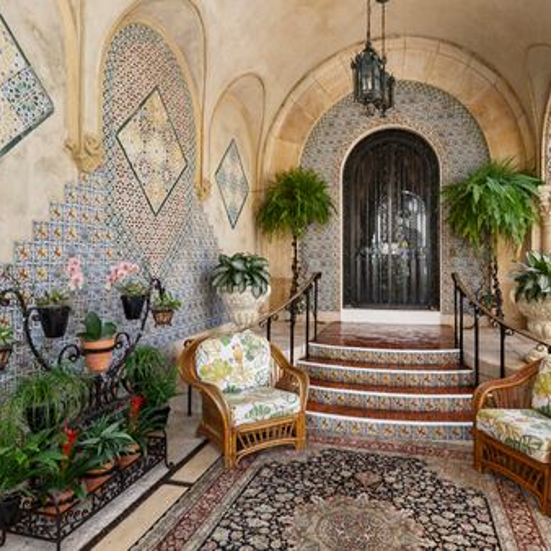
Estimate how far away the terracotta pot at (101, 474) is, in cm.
272.7
